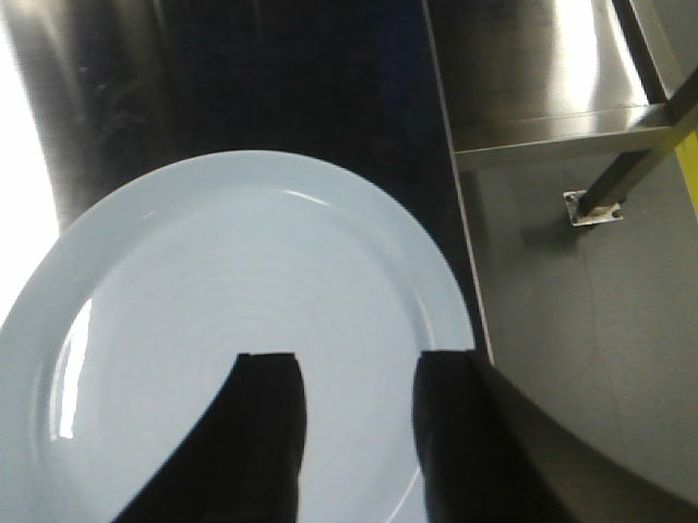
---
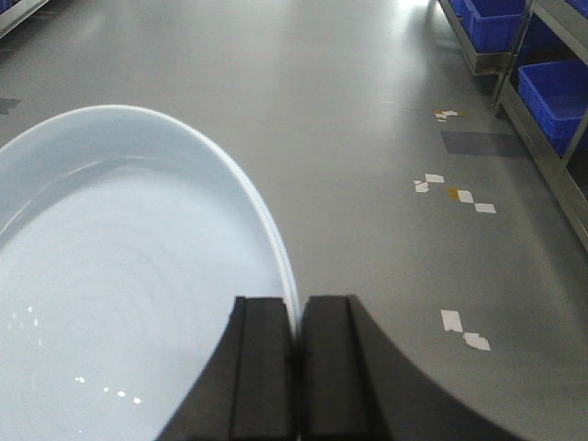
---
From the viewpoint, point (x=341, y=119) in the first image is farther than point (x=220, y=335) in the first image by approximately 0.040m.
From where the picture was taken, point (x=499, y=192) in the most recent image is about 1.603m away.
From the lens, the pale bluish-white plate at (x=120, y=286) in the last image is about 0.167m away.
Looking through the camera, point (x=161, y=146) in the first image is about 0.268m away.
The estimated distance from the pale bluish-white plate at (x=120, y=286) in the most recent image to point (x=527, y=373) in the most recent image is 1.265m.
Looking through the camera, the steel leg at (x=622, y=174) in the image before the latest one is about 0.875m away.
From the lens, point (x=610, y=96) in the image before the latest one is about 0.766m away.
